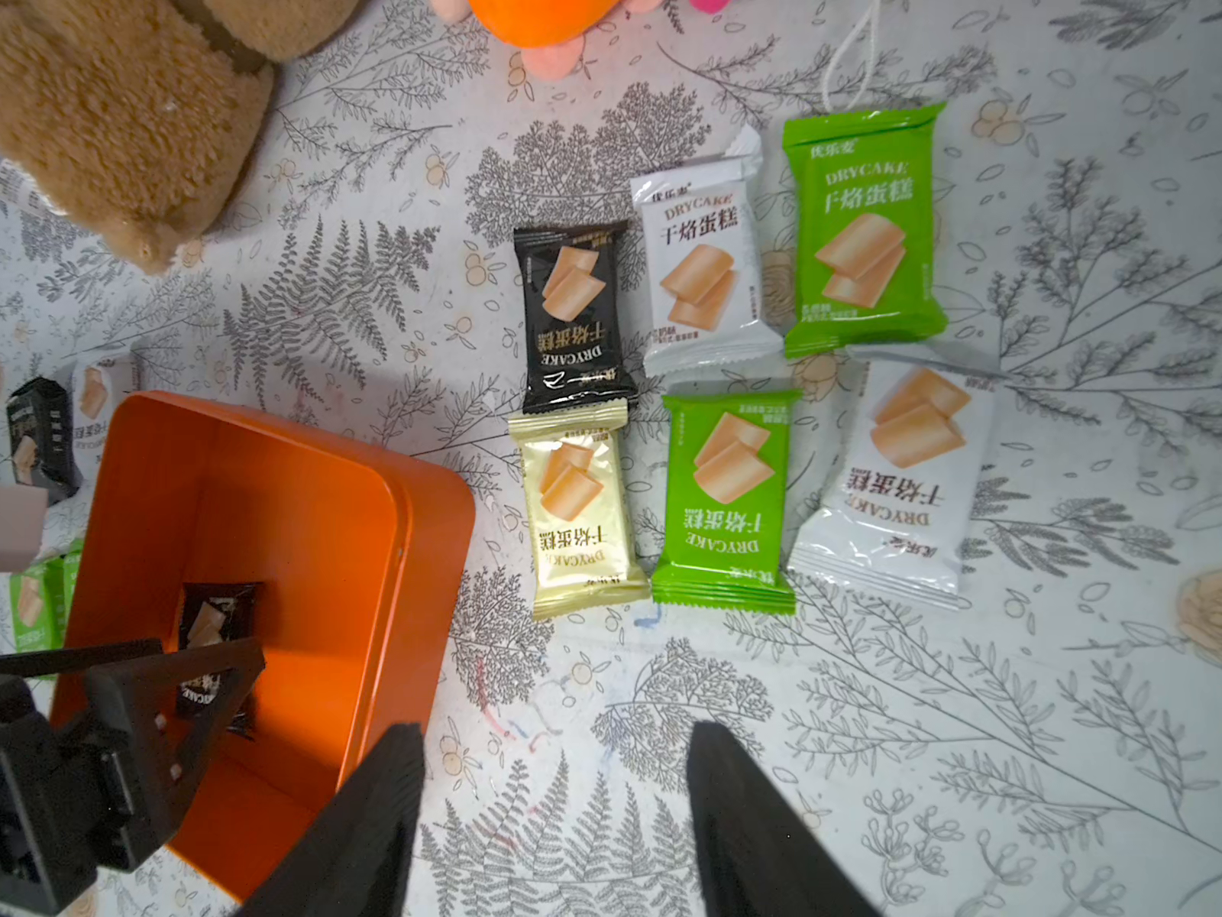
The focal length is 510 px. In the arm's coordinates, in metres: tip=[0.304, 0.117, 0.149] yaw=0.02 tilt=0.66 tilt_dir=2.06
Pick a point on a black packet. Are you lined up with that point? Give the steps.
Black packet: pixel (574, 351)
Where the gripper would land if it went straight down: (662, 621)
Gap right in the picture ≈ -0.033 m
Gap up in the picture ≈ 0.108 m
Picture right, in the arm's axes = (cos(yaw), sin(yaw)) = (cos(0.02), sin(0.02)) = (1.000, 0.020)
Picture up, in the arm's axes = (-sin(yaw), cos(yaw)) = (-0.020, 1.000)
Move = gap right * picture right + gap up * picture up = -0.033 * (1.000, 0.020) + 0.108 * (-0.020, 1.000) = (-0.035, 0.107) m
Goal = tip + move = (0.304, 0.117) + (-0.035, 0.107) = (0.269, 0.224) m
Distance to move = sqrt((-0.035)^2 + 0.107^2) = 0.113 m
Lined up (within 0.02 m)? 0.113 >= 0.02, so no
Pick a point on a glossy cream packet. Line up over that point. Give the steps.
Glossy cream packet: pixel (589, 571)
Where the gripper would land if it went straight down: (662, 621)
Gap right in the picture ≈ -0.028 m
Gap up in the picture ≈ 0.021 m
Picture right, in the arm's axes = (cos(yaw), sin(yaw)) = (cos(0.02), sin(0.02)) = (1.000, 0.020)
Picture up, in the arm's axes = (-sin(yaw), cos(yaw)) = (-0.020, 1.000)
Move = gap right * picture right + gap up * picture up = -0.028 * (1.000, 0.020) + 0.021 * (-0.020, 1.000) = (-0.028, 0.020) m
Goal = tip + move = (0.304, 0.117) + (-0.028, 0.020) = (0.276, 0.137) m
Distance to move = sqrt((-0.028)^2 + 0.020^2) = 0.034 m
Lined up before the move (within 0.02 m)? 0.034 >= 0.02, so no
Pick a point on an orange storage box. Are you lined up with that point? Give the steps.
Orange storage box: pixel (234, 494)
Where the gripper would land if it went straight down: (662, 621)
Gap right in the picture ≈ -0.250 m
Gap up in the picture ≈ 0.053 m
Picture right, in the arm's axes = (cos(yaw), sin(yaw)) = (cos(0.02), sin(0.02)) = (1.000, 0.020)
Picture up, in the arm's axes = (-sin(yaw), cos(yaw)) = (-0.020, 1.000)
Move = gap right * picture right + gap up * picture up = -0.250 * (1.000, 0.020) + 0.053 * (-0.020, 1.000) = (-0.251, 0.048) m
Goal = tip + move = (0.304, 0.117) + (-0.251, 0.048) = (0.053, 0.165) m
Distance to move = sqrt((-0.251)^2 + 0.048^2) = 0.256 m
Lined up (within 0.02 m)? 0.256 >= 0.02, so no
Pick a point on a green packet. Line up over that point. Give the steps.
Green packet: pixel (860, 157)
Where the gripper would land if it went straight down: (662, 621)
Gap right in the picture ≈ 0.079 m
Gap up in the picture ≈ 0.165 m
Picture right, in the arm's axes = (cos(yaw), sin(yaw)) = (cos(0.02), sin(0.02)) = (1.000, 0.020)
Picture up, in the arm's axes = (-sin(yaw), cos(yaw)) = (-0.020, 1.000)
Move = gap right * picture right + gap up * picture up = 0.079 * (1.000, 0.020) + 0.165 * (-0.020, 1.000) = (0.076, 0.167) m
Goal = tip + move = (0.304, 0.117) + (0.076, 0.167) = (0.380, 0.284) m
Distance to move = sqrt(0.076^2 + 0.167^2) = 0.183 m
Lined up before the move (within 0.02 m)? 0.183 >= 0.02, so no
